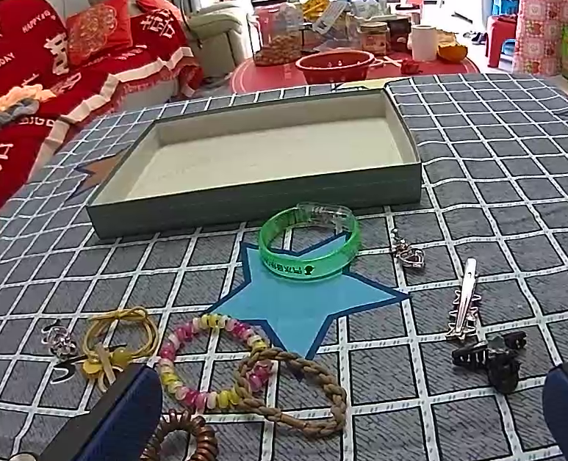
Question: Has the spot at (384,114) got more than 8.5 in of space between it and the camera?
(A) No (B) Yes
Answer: B

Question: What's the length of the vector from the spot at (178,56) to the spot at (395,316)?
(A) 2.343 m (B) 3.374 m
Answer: A

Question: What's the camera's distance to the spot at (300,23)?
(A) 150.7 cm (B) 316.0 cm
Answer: A

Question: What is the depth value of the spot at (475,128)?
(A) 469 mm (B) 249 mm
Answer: A

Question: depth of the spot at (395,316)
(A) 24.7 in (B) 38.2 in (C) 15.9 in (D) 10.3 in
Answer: D

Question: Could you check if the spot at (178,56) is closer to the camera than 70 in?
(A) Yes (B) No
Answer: B

